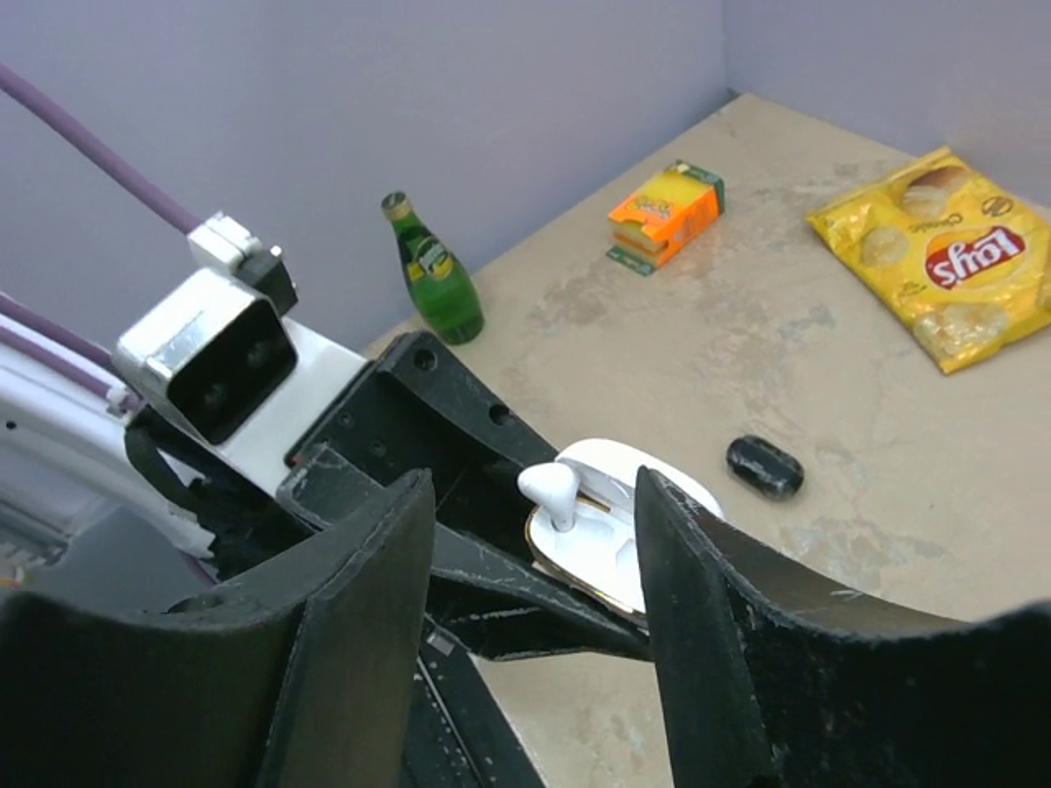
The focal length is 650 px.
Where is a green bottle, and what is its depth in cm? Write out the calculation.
Position in the image: (444, 294)
Edge pixels: (404, 280), (452, 255)
Size in the image = √((452 - 404)² + (280 - 255)²) = 54 px
True size ≈ 5.6 cm
Depth = focal length · true size / size in the image = 650 · 5.6 / 54 = 67.4 cm
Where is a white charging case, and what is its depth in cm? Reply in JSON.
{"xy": [593, 557], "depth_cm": 18.5}
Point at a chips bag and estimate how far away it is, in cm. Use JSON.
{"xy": [943, 245], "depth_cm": 60.8}
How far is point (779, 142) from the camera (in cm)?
80.4
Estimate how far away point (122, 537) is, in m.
0.715
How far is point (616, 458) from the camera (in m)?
0.182
